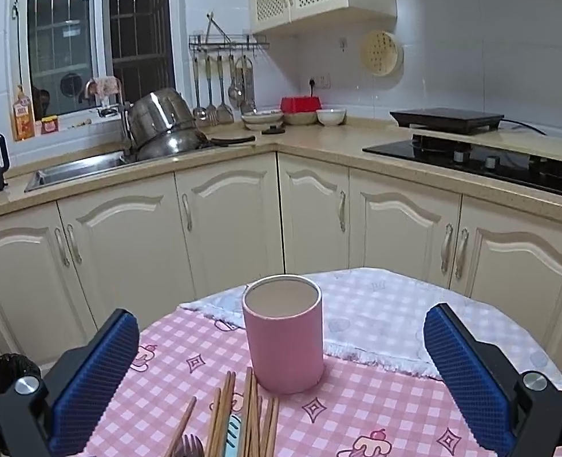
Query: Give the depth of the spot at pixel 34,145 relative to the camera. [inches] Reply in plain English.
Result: The camera sees the spot at pixel 34,145 at a depth of 52.6 in.
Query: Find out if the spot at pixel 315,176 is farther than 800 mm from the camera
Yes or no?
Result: yes
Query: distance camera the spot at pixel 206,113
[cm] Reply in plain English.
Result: Measured from the camera, the spot at pixel 206,113 is 175.5 cm away.
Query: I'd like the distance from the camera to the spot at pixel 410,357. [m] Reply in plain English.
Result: In camera coordinates, the spot at pixel 410,357 has a depth of 0.388 m.
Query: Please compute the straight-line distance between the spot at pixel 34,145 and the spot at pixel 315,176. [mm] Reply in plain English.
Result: The straight-line distance between the spot at pixel 34,145 and the spot at pixel 315,176 is 1300 mm.
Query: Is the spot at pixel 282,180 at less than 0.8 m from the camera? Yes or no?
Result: no
